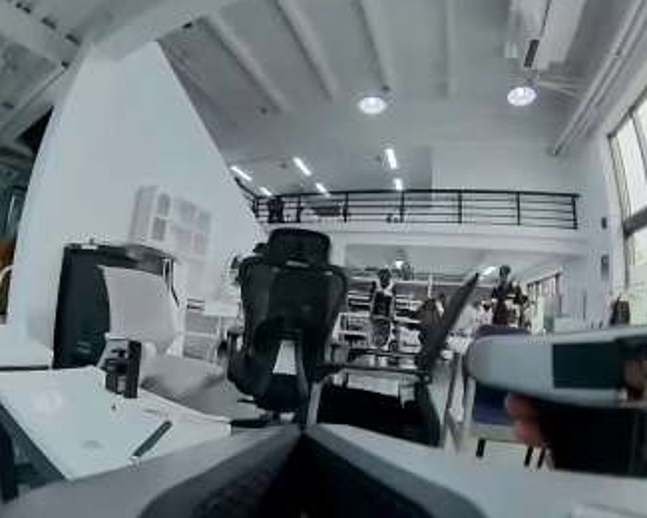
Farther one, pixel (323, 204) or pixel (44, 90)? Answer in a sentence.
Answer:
Comparing how far pixel (323, 204) and pixel (44, 90) are from the camera, the farther is pixel (323, 204).
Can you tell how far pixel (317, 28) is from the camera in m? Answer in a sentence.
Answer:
The camera depth at pixel (317, 28) is 4.62 meters.
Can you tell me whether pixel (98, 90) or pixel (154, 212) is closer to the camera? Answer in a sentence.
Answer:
Between pixel (98, 90) and pixel (154, 212), the one closer to the camera is pixel (98, 90).
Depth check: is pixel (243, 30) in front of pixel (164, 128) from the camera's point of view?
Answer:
No
